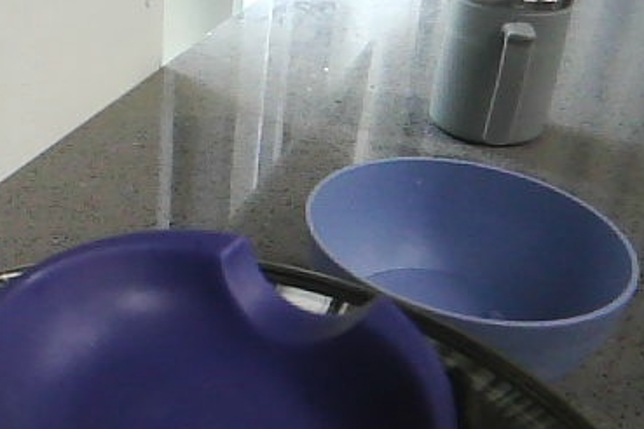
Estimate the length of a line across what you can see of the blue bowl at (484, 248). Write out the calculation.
True size ≈ 15.2 cm
Opposite edges: (335, 173), (618, 317)
Size in pixels = √((618 - 335)² + (317 - 173)²) = 318 px
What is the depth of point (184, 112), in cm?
66.5
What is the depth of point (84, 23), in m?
0.60
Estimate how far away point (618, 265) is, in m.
0.38
